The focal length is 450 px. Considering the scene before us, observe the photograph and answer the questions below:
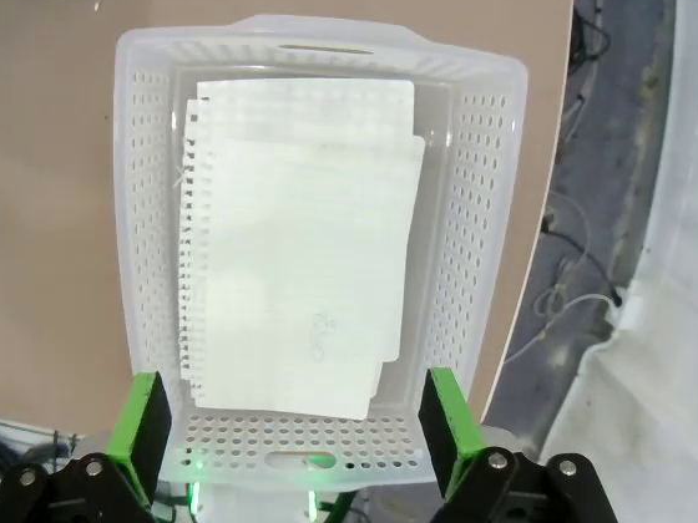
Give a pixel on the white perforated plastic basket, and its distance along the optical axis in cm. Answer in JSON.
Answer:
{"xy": [484, 214], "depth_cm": 25.9}

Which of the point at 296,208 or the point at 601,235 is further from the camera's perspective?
the point at 601,235

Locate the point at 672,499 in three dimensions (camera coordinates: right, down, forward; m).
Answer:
(0.934, 0.670, 0.923)

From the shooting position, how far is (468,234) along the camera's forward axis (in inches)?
11.04

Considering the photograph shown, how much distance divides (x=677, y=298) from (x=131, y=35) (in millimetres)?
1470

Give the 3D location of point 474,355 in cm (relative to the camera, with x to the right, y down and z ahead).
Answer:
(8.0, 6.0, 27.8)

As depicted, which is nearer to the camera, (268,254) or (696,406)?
(268,254)

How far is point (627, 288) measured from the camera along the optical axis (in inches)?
56.08

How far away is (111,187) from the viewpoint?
0.915ft

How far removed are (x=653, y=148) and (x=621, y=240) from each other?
0.344 metres

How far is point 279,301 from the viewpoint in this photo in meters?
0.319

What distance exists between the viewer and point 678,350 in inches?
42.47

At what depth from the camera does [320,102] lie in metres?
0.275

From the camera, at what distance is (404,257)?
0.322m

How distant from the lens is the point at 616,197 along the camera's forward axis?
1.310 m

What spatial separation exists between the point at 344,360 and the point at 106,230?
0.202 meters

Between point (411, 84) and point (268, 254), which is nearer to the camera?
point (411, 84)

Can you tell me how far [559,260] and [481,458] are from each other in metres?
1.425
